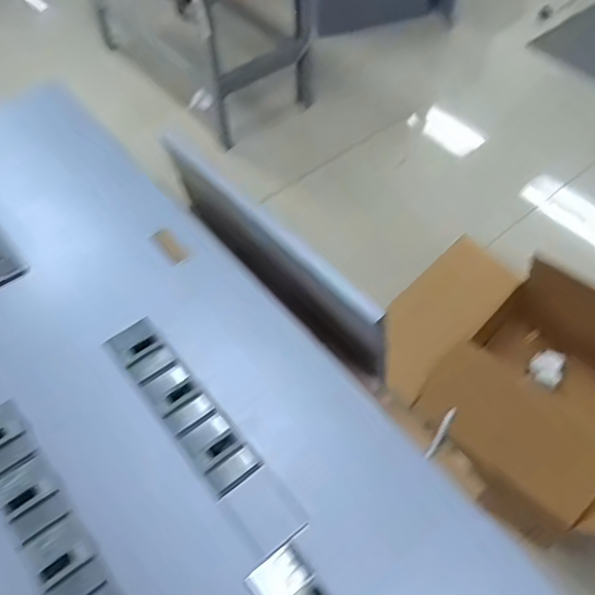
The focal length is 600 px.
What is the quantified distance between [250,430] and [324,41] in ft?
6.51

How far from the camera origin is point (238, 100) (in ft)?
7.11

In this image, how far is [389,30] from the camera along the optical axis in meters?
2.46

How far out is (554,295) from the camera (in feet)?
4.74

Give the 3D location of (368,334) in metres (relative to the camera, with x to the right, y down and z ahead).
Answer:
(0.085, 0.044, 0.719)

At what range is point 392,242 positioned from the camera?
2.46 meters

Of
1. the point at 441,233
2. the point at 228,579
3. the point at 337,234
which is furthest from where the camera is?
the point at 441,233

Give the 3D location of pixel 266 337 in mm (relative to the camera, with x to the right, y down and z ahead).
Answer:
(-34, 43, 647)

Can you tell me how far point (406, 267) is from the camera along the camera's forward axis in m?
2.47

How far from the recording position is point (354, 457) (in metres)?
0.57

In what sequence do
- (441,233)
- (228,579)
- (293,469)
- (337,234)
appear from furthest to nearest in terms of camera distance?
(441,233)
(337,234)
(293,469)
(228,579)

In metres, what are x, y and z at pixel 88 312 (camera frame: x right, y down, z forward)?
(-0.245, 0.017, 0.698)

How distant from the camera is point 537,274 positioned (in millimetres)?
1428

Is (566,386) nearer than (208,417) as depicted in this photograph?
No

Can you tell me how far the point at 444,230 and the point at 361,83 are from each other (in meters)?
0.68

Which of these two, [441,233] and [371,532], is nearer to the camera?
[371,532]

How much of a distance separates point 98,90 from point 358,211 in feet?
3.85

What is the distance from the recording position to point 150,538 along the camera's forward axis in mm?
537

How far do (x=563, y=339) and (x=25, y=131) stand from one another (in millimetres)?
1391

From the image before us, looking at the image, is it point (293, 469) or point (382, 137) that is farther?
point (382, 137)

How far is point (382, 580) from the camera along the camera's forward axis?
52.1cm

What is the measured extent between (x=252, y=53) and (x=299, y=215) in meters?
0.62

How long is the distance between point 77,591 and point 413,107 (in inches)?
87.39
